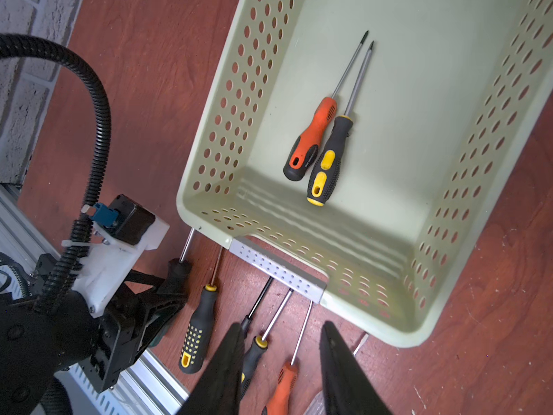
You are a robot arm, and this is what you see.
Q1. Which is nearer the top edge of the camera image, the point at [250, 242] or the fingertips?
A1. The point at [250, 242] is nearer the top of the camera image than the fingertips.

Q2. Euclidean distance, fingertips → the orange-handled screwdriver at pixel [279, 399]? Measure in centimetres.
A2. That's about 19.9 centimetres.

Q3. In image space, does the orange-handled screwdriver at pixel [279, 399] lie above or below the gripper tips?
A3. The orange-handled screwdriver at pixel [279, 399] appears below the gripper tips in the photo.

